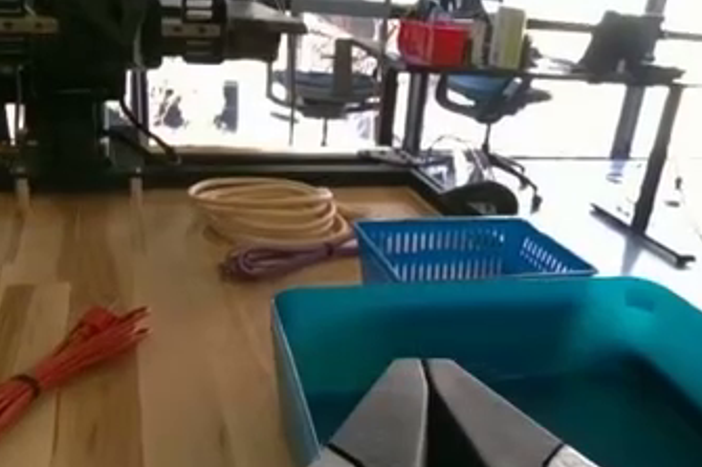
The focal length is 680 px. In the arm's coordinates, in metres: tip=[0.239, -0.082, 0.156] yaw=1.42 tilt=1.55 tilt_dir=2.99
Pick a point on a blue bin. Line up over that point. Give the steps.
Blue bin: at (627, 371)
Where the gripper would land: below the image
Gap right in the image ≈ 0.163 m
Gap up in the image ≈ 0.276 m
Image right, in the arm's axes = (cos(yaw), sin(yaw)) = (cos(1.42), sin(1.42)) = (0.150, 0.989)
Image up, in the arm's axes = (-sin(yaw), cos(yaw)) = (-0.989, 0.150)
Move = gap right · image right + gap up · image up = 0.163 · (0.150, 0.989) + 0.276 · (-0.989, 0.150) = (-0.249, 0.203) m
Goal = tip + move = (0.239, -0.082) + (-0.249, 0.203) = (-0.010, 0.121) m
Length of the move = √((-0.249)² + 0.203²) = 0.321 m
Lined up before the move (within 0.02 m)? 0.321 ≥ 0.02, so no
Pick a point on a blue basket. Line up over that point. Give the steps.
Blue basket: at (418, 248)
Where the gripper would land: below the image
Gap right in the image ≈ 0.037 m
Gap up in the image ≈ 0.409 m
Image right, in the arm's axes = (cos(yaw), sin(yaw)) = (cos(1.42), sin(1.42)) = (0.150, 0.989)
Image up, in the arm's axes = (-sin(yaw), cos(yaw)) = (-0.989, 0.150)
Move = gap right · image right + gap up · image up = 0.037 · (0.150, 0.989) + 0.409 · (-0.989, 0.150) = (-0.399, 0.098) m
Goal = tip + move = (0.239, -0.082) + (-0.399, 0.098) = (-0.160, 0.016) m
Length of the move = √((-0.399)² + 0.098²) = 0.411 m
Lined up before the move (within 0.02 m)? 0.411 ≥ 0.02, so no
